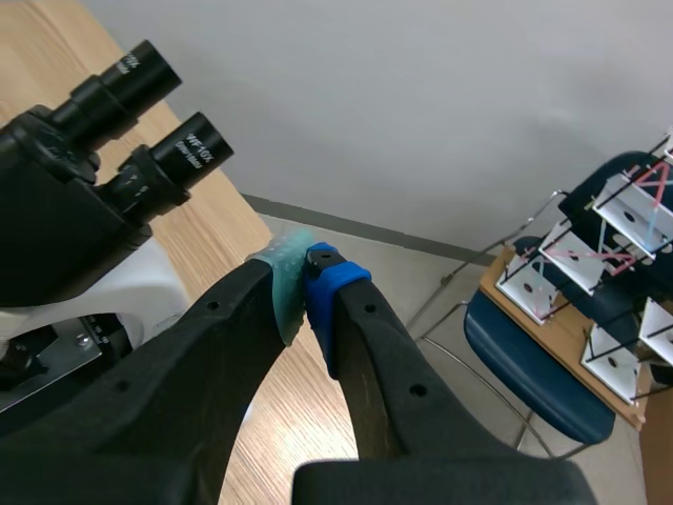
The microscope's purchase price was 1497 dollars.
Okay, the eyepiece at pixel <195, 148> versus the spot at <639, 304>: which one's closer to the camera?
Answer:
The eyepiece at pixel <195, 148>.
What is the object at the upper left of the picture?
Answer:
It is a microscope with two black eyepieces.
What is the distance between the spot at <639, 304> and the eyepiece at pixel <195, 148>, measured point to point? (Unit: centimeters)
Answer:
129.7 centimetres.
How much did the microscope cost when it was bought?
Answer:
1497 dollars
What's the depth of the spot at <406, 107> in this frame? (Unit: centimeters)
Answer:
107.3 centimetres.
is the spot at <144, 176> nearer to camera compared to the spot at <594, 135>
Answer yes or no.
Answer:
Yes.
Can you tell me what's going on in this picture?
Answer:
A black gripper with teal and blue coverings on its tips is held closed near a microscope on a wooden table, with a blue chair carrying a board of white brackets and dark rods off to the side.
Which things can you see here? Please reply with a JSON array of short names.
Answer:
["microscope", "wooden table", "gripper", "chair", "wooden board with white brackets and dark rods", "wall", "floor"]
